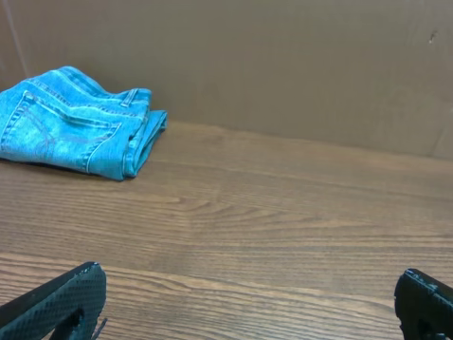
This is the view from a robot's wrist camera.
**What's the straight-line gap from fingertip to the back pocket? Answer in a sentence.**
The gap from the gripper tips to the back pocket is around 39.5 centimeters.

